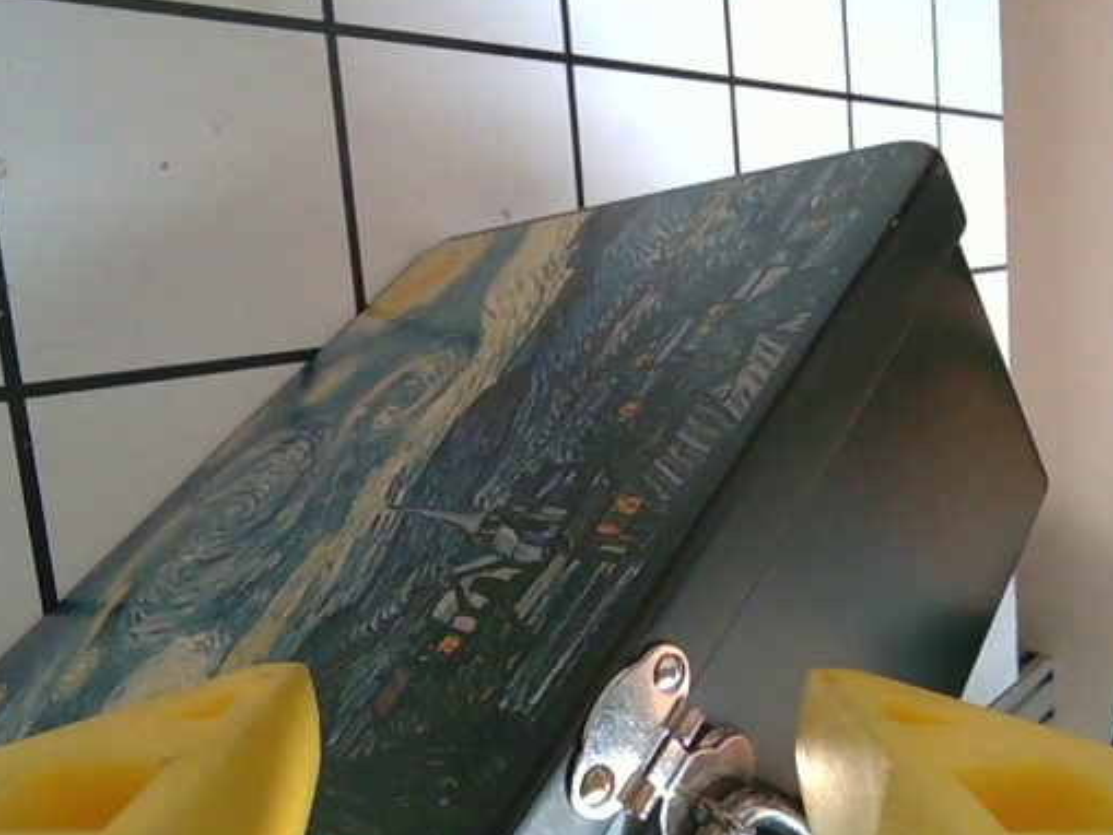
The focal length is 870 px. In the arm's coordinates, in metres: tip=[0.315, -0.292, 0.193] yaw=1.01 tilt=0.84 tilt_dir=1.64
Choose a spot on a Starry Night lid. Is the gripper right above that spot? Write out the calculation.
Starry Night lid: pixel (506, 497)
Where the gripper would land: (508, 688)
Gap right in the image ≈ 0.026 m
Gap up in the image ≈ 0.016 m
Image right, in the arm's axes = (cos(yaw), sin(yaw)) = (cos(1.01), sin(1.01)) = (0.532, 0.847)
Image up, in the arm's axes = (-sin(yaw), cos(yaw)) = (-0.847, 0.532)
Move = gap right * image right + gap up * image up = 0.026 * (0.532, 0.847) + 0.016 * (-0.847, 0.532) = (0.000, 0.031) m
Target = tip + move = (0.315, -0.292) + (0.000, 0.031) = (0.315, -0.261) m
Distance to move = sqrt(0.000^2 + 0.031^2) = 0.031 m
Lined up (within 0.02 m)? 0.031 >= 0.02, so no
